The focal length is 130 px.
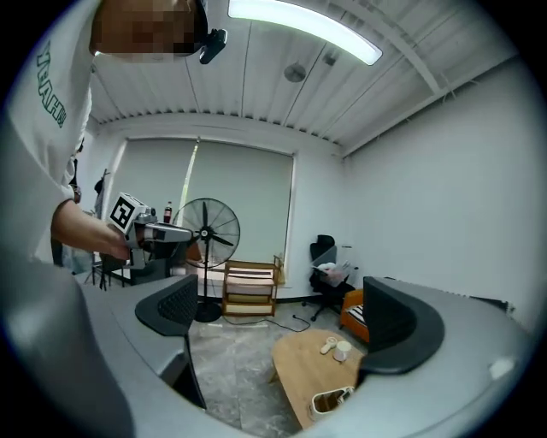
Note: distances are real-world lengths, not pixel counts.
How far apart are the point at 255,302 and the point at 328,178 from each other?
2364mm

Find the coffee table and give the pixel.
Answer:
(307, 367)

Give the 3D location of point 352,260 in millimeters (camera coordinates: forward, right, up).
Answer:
(1895, 1283, -714)

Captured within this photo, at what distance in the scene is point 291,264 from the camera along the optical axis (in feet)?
6.243

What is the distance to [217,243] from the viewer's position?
54.29 inches

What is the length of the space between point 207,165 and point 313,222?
196.6 cm

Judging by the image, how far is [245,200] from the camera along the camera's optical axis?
1980 mm

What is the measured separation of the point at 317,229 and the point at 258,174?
4.367ft

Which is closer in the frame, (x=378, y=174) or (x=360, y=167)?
(x=378, y=174)

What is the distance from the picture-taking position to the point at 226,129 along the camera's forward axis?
5.890 ft

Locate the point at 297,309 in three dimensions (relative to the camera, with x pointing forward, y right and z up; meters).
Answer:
(1.691, 0.333, -1.380)

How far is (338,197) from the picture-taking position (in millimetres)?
2183

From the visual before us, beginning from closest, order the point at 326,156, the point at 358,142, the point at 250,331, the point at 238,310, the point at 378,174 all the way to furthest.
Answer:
the point at 250,331, the point at 238,310, the point at 378,174, the point at 358,142, the point at 326,156

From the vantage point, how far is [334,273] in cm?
146.0

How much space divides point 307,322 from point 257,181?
2.167 metres

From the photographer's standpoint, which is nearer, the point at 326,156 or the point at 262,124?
the point at 262,124

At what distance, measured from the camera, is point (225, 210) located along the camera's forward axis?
1411mm

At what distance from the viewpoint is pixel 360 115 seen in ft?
4.661
